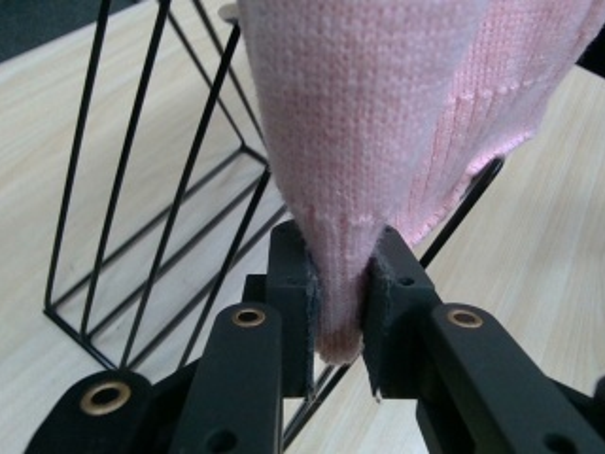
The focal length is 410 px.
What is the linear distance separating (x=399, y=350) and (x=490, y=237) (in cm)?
30.1

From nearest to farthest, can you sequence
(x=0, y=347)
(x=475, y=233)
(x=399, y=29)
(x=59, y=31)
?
(x=399, y=29) → (x=0, y=347) → (x=475, y=233) → (x=59, y=31)

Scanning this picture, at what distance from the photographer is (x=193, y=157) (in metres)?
0.166

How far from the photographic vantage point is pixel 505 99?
96 mm

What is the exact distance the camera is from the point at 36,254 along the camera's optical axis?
269 millimetres

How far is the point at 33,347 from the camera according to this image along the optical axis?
23.5 cm

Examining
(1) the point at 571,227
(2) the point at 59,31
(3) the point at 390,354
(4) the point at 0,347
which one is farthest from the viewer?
(2) the point at 59,31

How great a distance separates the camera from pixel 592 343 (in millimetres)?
307

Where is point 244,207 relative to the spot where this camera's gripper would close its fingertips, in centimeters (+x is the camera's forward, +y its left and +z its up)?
(20.5, 5.2, 2.3)

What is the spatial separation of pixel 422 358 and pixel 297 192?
0.039 m

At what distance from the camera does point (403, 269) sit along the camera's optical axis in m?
0.082

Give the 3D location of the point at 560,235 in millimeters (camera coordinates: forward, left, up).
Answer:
(363, -227, -7)

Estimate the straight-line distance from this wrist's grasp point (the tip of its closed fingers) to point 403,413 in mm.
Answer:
185

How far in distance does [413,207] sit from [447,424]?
5.9cm

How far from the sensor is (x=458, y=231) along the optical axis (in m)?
0.343

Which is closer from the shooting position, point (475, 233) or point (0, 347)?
point (0, 347)

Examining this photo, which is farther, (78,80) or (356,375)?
(78,80)

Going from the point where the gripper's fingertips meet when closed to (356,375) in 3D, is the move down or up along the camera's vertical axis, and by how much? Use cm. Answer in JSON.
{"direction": "down", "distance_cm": 8.7}

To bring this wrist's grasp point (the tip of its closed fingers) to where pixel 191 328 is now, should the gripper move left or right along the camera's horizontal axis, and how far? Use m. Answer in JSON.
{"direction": "left", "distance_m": 0.078}

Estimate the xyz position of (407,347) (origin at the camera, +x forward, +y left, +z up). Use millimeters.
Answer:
(80, -20, -23)

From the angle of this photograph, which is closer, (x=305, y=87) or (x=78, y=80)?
(x=305, y=87)

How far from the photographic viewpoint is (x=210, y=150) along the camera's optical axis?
346mm

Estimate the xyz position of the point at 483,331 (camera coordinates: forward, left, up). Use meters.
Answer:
(0.068, -0.030, -0.017)

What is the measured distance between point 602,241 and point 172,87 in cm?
41.5

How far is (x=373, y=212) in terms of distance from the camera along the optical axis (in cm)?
7.6

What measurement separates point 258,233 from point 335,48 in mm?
257

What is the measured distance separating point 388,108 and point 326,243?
0.029m
